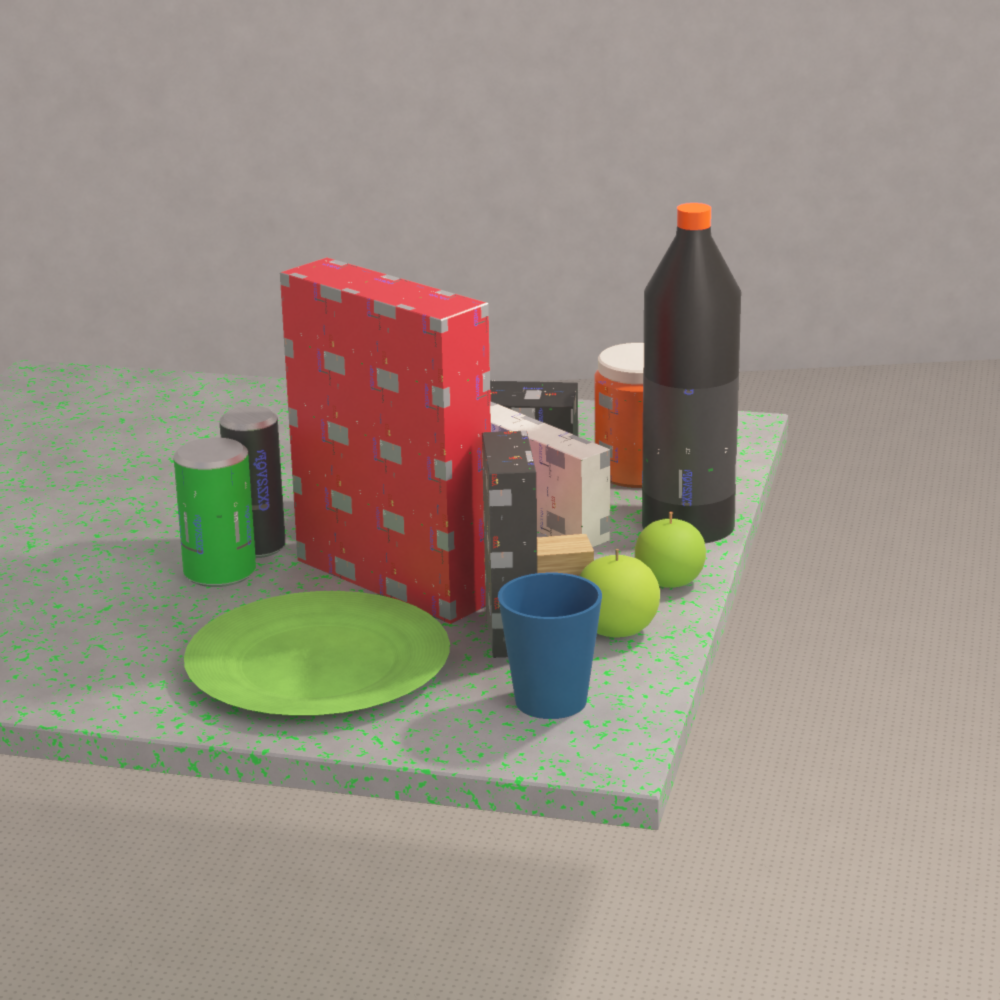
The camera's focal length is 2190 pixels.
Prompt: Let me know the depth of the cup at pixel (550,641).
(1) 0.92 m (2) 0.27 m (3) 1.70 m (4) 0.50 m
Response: (3) 1.70 m

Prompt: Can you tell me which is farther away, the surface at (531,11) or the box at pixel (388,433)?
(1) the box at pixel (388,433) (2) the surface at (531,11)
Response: (2) the surface at (531,11)

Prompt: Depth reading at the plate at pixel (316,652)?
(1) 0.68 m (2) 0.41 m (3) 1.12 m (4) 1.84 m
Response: (4) 1.84 m

